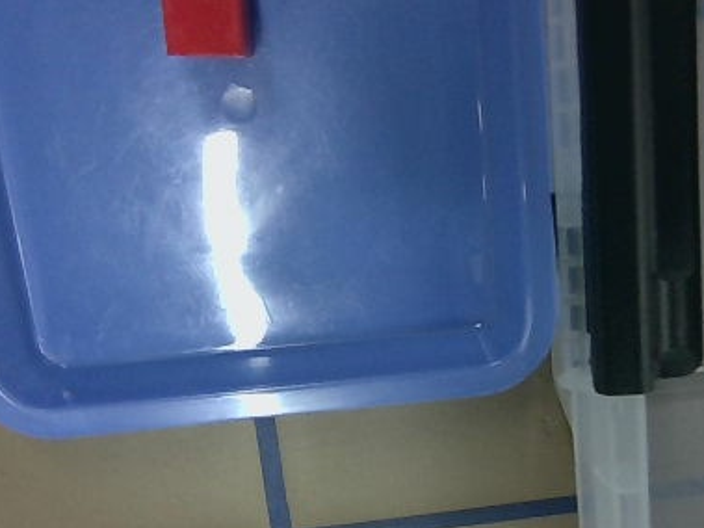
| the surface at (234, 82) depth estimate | 38.6 centimetres |
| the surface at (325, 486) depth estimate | 42.9 centimetres |
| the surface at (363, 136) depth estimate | 39.1 centimetres |
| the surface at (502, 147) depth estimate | 38.2 centimetres |
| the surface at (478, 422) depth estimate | 42.3 centimetres |
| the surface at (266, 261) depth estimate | 40.3 centimetres |
